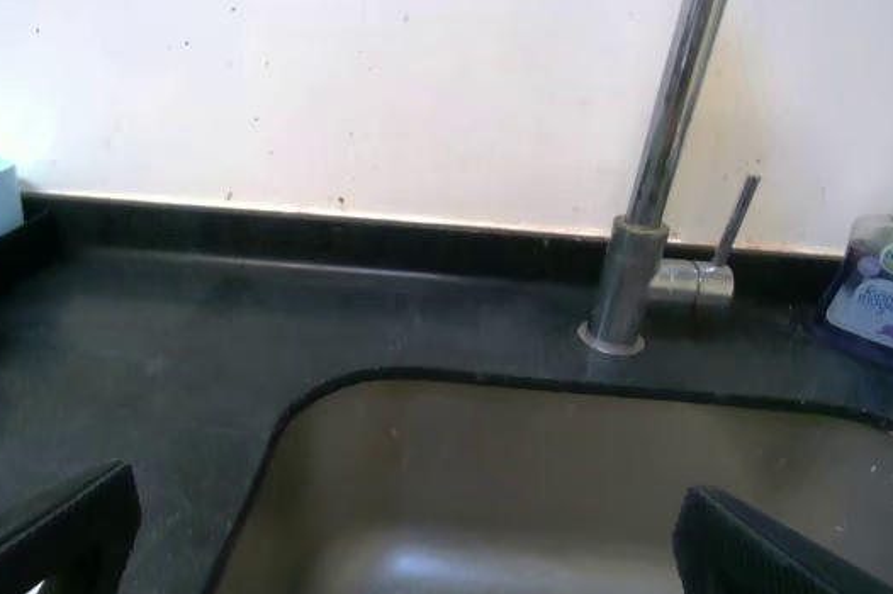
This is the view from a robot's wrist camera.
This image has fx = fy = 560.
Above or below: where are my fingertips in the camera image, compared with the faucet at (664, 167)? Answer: In the camera image, the fingertips are below the faucet at (664, 167).
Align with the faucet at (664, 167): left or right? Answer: I'd say right.
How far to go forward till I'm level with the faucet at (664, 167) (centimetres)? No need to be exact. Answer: I'd say 29 cm.
